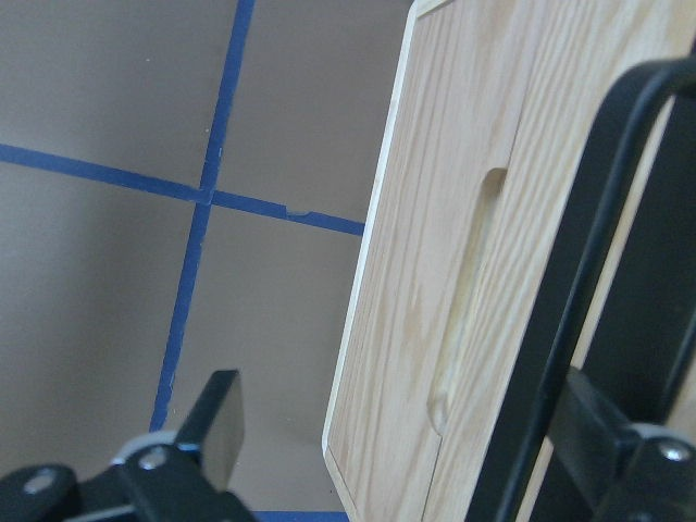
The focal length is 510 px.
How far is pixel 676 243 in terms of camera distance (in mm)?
131

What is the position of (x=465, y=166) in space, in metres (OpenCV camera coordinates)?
(0.052, -0.044, 0.241)

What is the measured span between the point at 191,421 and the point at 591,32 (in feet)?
0.566

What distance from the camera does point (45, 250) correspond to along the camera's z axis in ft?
1.018

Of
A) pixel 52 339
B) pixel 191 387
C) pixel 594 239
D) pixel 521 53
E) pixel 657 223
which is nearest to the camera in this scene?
pixel 594 239

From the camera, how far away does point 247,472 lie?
38.2cm

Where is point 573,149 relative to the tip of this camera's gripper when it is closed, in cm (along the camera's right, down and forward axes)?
(6.2, -7.6, 1.3)

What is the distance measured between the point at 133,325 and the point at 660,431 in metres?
0.310

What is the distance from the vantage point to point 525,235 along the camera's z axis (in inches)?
7.48

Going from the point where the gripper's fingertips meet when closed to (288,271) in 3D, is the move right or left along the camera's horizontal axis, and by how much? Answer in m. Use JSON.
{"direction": "left", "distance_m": 0.059}

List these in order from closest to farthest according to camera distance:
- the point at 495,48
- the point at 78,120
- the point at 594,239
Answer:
the point at 594,239 → the point at 495,48 → the point at 78,120

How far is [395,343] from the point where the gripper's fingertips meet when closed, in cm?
13.1

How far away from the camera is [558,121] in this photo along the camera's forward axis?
0.181 metres

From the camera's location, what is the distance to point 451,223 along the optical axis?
0.807 ft

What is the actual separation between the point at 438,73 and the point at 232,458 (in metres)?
0.231

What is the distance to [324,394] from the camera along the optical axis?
1.269ft

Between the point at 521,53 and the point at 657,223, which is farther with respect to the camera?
the point at 521,53

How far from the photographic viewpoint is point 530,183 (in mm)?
191

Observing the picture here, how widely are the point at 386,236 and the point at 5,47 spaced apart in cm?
24.2

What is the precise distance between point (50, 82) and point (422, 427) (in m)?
0.281

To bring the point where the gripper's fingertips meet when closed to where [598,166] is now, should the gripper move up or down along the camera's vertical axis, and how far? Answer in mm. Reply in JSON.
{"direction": "up", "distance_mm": 59}

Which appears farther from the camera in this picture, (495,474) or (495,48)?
(495,48)

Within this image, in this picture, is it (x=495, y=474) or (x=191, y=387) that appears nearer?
(x=495, y=474)

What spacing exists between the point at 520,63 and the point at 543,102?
2.9 cm

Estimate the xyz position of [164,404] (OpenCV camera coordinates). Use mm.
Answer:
(-133, 100, 352)

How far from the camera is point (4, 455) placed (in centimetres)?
33.0

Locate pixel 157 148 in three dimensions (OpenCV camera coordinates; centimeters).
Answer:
(-12.4, -6.9, 31.6)
